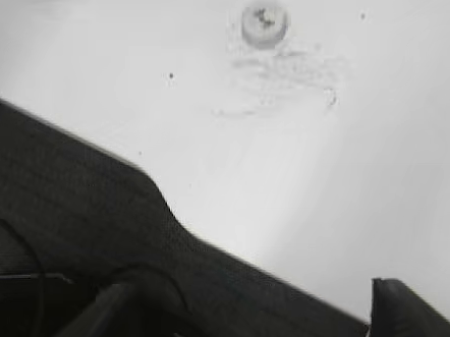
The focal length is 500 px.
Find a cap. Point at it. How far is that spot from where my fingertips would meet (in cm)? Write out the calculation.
Where the fingertips would meet: at (256, 321), depth ≈ 12.1 cm
Cap: at (266, 21), depth ≈ 34.0 cm
Ahead = object depth − fingertip depth = 34.0 − 12.1 = 21.9 cm
Right of the fingertips ≈ 0.5 cm
Down from the fingertips ≈ -15.7 cm
Distance = √(ahead² + right² + down²) = √(21.9² + 0.5² + (-15.7)²) = 27.0 cm
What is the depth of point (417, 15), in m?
0.343
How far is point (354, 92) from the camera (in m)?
0.331
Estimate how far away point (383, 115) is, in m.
0.327
